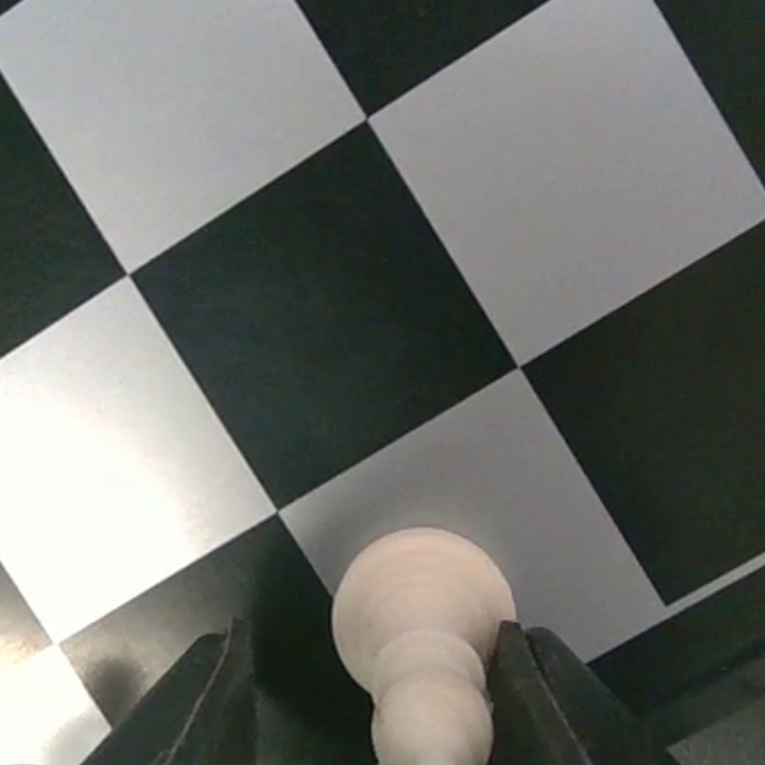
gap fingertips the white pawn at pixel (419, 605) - 0.010 metres.
